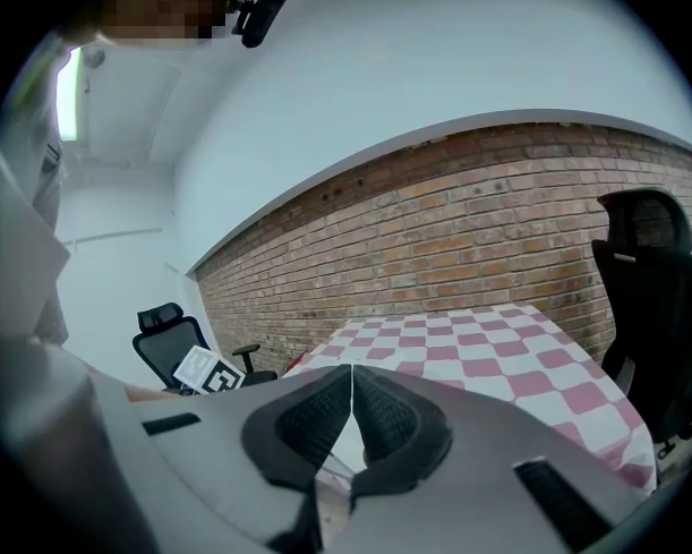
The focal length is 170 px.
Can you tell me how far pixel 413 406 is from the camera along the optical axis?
5.6cm

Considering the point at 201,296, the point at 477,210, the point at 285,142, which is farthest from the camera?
the point at 201,296

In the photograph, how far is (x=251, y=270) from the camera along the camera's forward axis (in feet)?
3.97

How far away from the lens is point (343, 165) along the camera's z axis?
2.064ft

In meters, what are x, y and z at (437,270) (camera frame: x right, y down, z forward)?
(0.363, -0.028, 0.628)

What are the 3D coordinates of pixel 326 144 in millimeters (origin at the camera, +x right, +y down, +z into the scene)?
(-81, -542, 601)

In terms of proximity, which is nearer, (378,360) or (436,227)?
(378,360)

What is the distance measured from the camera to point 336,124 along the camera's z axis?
22.11 inches

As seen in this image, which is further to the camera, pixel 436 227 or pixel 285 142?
pixel 285 142

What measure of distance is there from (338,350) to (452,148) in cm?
87.1

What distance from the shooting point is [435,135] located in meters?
0.47

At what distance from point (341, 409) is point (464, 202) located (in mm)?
725

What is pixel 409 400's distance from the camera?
61 mm

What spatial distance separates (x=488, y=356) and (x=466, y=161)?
0.66 meters

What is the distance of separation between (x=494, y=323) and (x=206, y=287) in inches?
102.16

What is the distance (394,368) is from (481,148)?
82.0cm

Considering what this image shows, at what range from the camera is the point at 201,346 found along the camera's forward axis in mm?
1013

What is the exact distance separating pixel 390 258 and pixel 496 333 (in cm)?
47.8

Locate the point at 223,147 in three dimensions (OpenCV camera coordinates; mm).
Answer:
(-923, -972, 957)

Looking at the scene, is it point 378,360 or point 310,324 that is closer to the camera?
point 378,360

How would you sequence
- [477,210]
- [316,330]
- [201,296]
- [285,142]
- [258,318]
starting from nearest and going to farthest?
1. [477,210]
2. [285,142]
3. [316,330]
4. [258,318]
5. [201,296]

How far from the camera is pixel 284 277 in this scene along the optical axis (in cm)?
104.1

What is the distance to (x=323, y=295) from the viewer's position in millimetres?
920
